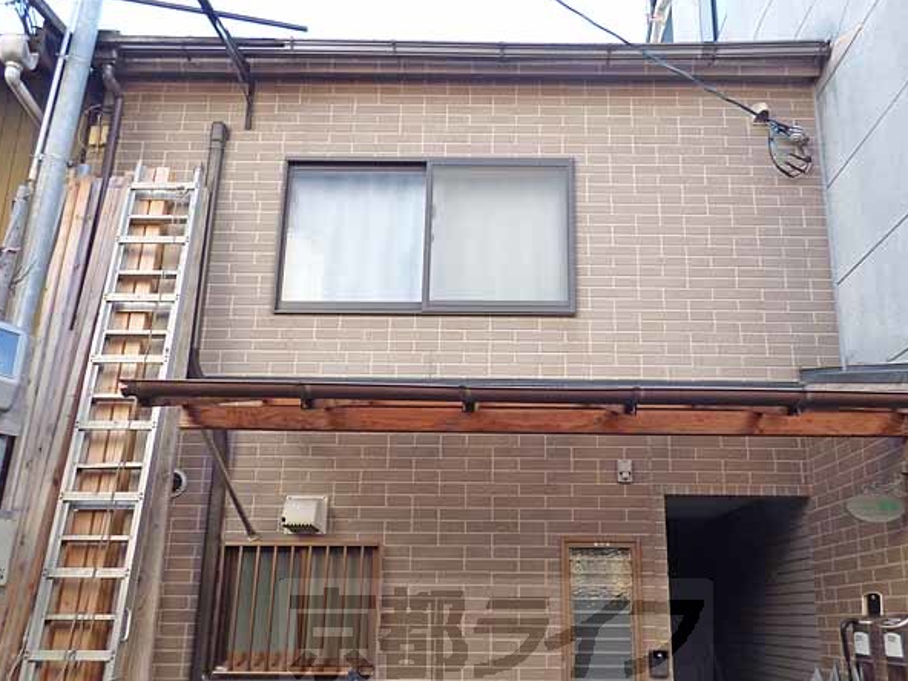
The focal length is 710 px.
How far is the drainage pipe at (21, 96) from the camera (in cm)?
397.1
